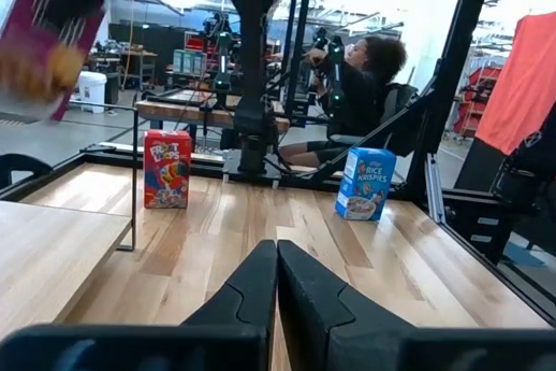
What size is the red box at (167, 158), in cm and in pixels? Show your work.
True span ≈ 12.6 cm
Edges: (167, 132), (167, 208)
Span in pixels = 208 − 132 = 76 px
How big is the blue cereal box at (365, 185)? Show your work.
True span ≈ 12.9 cm
Edges: (357, 219), (374, 149)
Span in pixels = √((374 − 357)² + (219 − 149)²) = 72 px
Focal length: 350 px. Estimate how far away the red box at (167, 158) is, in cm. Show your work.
Depth = focal length × true span / span in pixels = 350 × 12.6 / 76 = 58.0 cm
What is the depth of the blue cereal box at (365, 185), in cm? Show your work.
Depth = focal length × true span / span in pixels = 350 × 12.9 / 72 = 62.7 cm
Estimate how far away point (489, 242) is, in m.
0.797
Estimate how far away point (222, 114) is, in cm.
176.1
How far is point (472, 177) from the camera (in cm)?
339.2
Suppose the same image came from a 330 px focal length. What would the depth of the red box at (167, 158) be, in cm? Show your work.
Depth = focal length × true span / span in pixels = 330 × 12.6 / 76 = 54.7 cm
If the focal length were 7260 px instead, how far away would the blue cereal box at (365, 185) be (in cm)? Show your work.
Depth = focal length × true span / span in pixels = 7260 × 12.9 / 72 = 1300.8 cm
